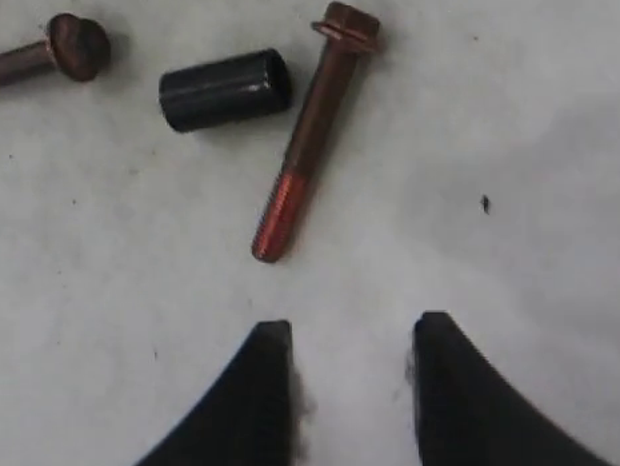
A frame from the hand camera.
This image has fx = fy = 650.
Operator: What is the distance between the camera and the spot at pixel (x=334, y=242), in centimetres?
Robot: 18.6 cm
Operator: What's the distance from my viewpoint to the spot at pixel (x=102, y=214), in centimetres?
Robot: 20.7 cm
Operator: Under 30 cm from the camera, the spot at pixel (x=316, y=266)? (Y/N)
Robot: Y
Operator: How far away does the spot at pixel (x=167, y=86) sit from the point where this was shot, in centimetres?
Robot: 18.5 cm
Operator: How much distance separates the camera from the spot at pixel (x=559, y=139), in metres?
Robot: 0.165 m
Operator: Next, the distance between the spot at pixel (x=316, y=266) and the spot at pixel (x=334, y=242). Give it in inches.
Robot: 0.3 in
